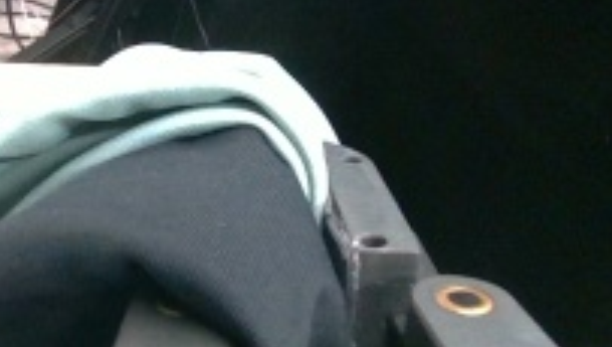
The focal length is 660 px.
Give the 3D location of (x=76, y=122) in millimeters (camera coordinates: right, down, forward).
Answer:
(-34, -7, 92)

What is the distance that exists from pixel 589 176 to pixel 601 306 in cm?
21.8

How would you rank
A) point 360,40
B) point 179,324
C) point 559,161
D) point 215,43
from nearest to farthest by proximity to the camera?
point 179,324, point 559,161, point 360,40, point 215,43

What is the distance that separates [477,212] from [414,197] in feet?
0.39

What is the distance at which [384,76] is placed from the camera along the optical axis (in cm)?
130.3

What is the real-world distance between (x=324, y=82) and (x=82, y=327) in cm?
130.1

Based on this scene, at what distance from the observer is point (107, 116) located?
0.09m

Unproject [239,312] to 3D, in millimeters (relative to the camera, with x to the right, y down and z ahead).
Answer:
(-7, 15, 71)

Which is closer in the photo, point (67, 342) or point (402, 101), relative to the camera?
point (67, 342)

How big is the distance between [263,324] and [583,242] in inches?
47.22

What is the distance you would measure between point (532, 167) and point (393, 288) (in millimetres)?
1170

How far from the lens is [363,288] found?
3.36 inches

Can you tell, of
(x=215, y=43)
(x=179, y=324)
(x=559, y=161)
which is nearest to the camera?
(x=179, y=324)

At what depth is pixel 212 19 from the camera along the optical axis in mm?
1473

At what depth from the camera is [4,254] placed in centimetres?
7.5

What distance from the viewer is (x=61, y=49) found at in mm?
1447

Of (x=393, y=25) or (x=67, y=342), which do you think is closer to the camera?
(x=67, y=342)

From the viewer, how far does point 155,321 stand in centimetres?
7.1

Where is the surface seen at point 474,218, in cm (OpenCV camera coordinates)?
(30.2, 8.2, 124.8)

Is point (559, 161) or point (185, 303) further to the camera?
point (559, 161)

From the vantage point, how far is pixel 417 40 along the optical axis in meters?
1.27

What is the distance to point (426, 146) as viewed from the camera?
1.28 metres
